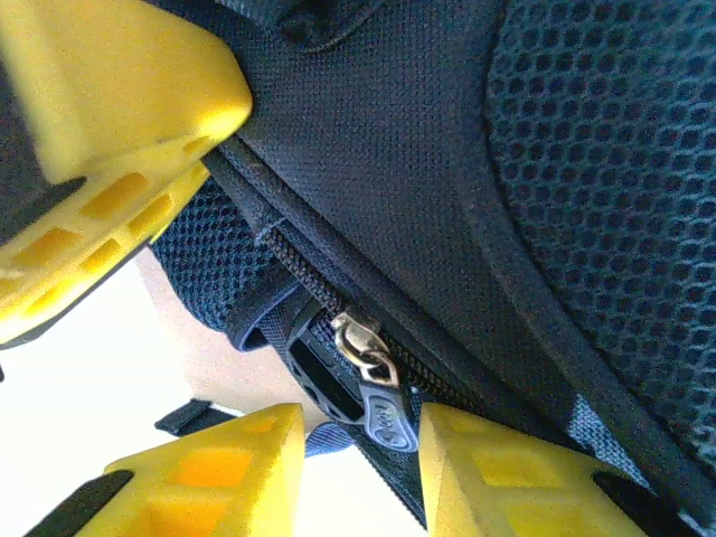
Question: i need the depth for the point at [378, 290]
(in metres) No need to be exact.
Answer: 0.08 metres

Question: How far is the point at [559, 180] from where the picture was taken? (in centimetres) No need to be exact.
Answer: 6 centimetres

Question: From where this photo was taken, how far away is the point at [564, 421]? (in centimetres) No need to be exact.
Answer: 8 centimetres

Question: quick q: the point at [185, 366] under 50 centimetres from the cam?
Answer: yes

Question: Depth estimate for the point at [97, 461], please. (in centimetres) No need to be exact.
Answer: 26 centimetres

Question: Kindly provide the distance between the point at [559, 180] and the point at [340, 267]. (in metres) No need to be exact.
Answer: 0.04 metres

